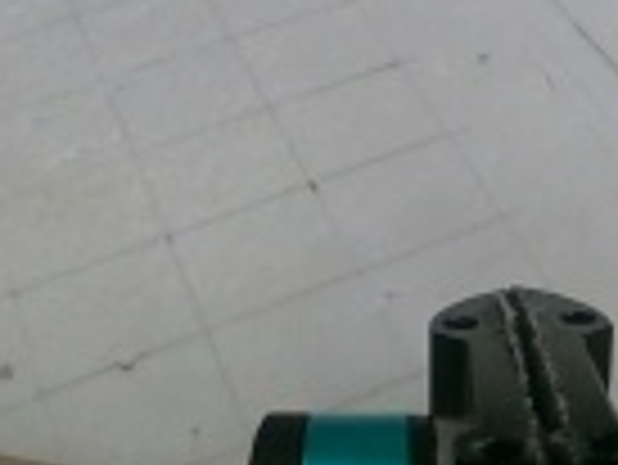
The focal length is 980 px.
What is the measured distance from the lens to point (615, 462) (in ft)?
0.224

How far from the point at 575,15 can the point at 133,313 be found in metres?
0.094

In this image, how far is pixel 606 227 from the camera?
0.474 feet

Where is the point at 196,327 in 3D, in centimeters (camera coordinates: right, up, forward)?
(-1.6, -1.4, 14.2)

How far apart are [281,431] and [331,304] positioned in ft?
0.211

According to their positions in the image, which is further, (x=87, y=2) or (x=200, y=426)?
(x=87, y=2)

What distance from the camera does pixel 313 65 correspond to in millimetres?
175

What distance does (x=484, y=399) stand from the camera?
78 mm

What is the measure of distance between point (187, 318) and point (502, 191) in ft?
0.170

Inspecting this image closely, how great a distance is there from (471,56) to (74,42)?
2.82 inches

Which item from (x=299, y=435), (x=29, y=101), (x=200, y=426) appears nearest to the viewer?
(x=299, y=435)

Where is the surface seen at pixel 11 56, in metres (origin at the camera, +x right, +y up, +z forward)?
(-0.053, 0.031, 0.186)

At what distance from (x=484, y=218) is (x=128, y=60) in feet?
0.237

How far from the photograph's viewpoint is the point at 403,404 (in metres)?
0.129

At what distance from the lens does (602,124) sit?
15.9 cm

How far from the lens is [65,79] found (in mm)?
180

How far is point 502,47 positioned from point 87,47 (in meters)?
0.074

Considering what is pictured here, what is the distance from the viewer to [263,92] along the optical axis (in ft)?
0.565

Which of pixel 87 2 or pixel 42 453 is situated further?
pixel 87 2

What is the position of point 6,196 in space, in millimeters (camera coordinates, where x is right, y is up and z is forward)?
(-48, 5, 163)

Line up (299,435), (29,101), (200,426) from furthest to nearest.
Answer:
(29,101)
(200,426)
(299,435)

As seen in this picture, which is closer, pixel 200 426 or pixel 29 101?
pixel 200 426

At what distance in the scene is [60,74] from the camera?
0.594ft
